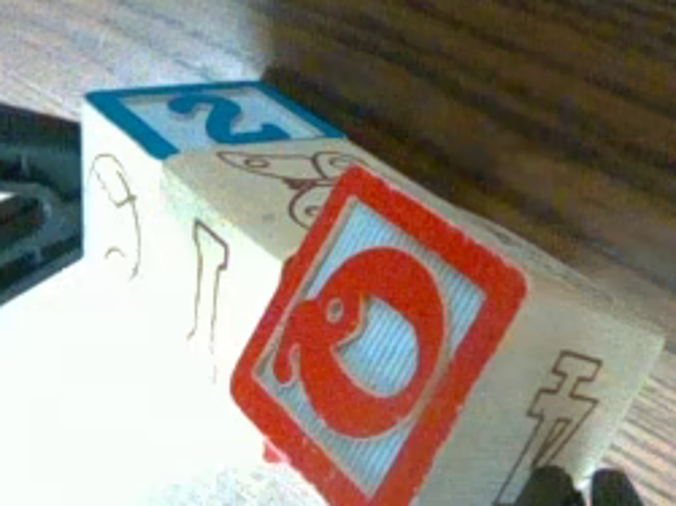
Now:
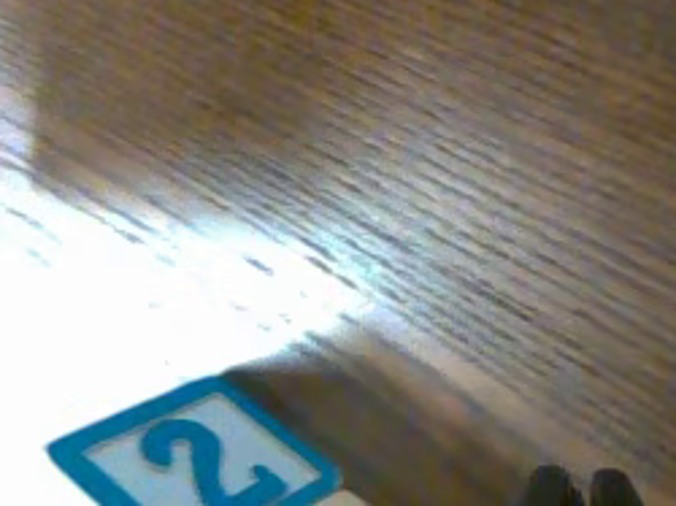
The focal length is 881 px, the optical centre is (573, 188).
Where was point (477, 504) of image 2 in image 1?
[476, 124]
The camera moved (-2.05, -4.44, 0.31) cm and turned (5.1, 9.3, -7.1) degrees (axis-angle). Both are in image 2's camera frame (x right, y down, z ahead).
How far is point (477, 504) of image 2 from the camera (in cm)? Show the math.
Match in image 1: (476, 124)
Lens distortion: small
Without the rotation = (476, 124) rotated by (-5.1, -9.3, 7.1) degrees = (332, 181)
Disparity in y = 181 − 504 = -323 px
Pixels from centre = 181 − 188 = -7 px
Depth = (focal length × move down − pixels from centre × move ahead) / disparity = (881 × (-4.44) − (-7) × 0.31) / (-323) = (-3911.64 − (-2.17)) / (-323) = -3909.47 / (-323) = 12.1 cm
